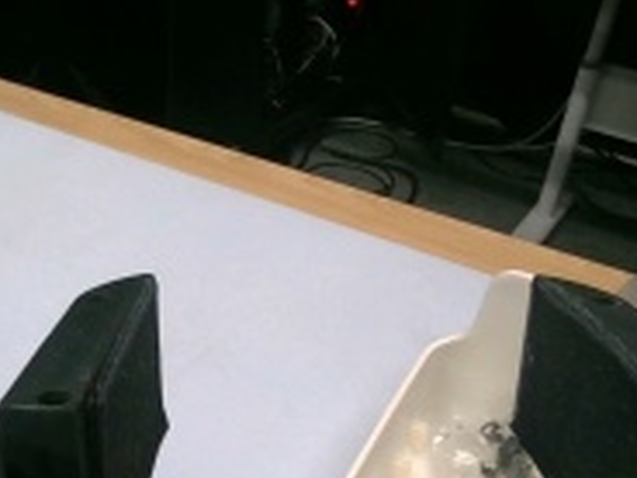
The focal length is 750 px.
How far would I have to move to get from the surface at (448, 15) to the surface at (136, 209) in a straight line? (Unit: cm) -> They're about 134.0cm apart.
The surface at (448, 15) — depth? (Unit: cm) -> Looks like 172.3cm.
Can you tell how far the surface at (102, 199) is from the camera? (Unit: cm) -> I'd say 54.5cm.
Which is farther out, the surface at (230, 334) or the surface at (479, 209)? -> I think the surface at (479, 209).
Does the surface at (188, 455) sit beyond the 46cm mark from the camera? -> no
